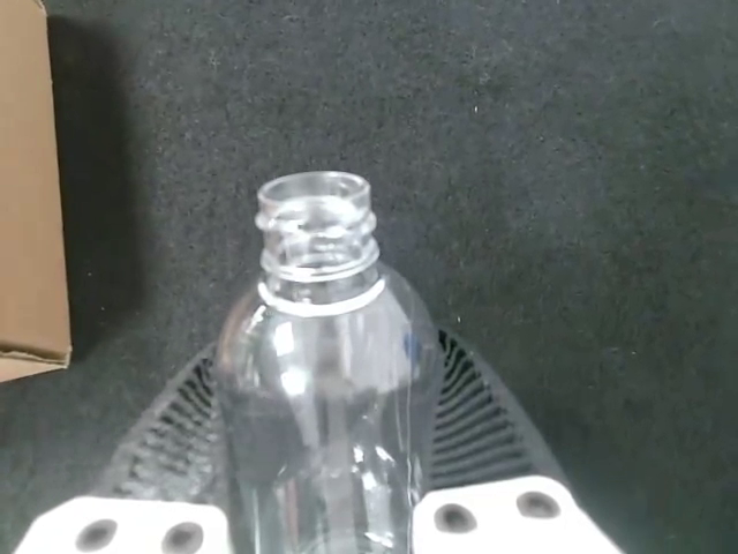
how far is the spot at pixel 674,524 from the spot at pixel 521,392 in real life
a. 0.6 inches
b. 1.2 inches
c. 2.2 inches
c. 2.2 inches
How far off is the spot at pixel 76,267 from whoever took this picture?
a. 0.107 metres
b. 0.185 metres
b. 0.185 metres
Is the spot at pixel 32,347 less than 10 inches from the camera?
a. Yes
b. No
a. Yes
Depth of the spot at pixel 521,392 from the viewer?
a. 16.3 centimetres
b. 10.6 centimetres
a. 16.3 centimetres
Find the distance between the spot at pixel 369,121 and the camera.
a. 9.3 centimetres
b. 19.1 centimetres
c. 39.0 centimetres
b. 19.1 centimetres
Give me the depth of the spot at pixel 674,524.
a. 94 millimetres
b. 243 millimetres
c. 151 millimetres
c. 151 millimetres
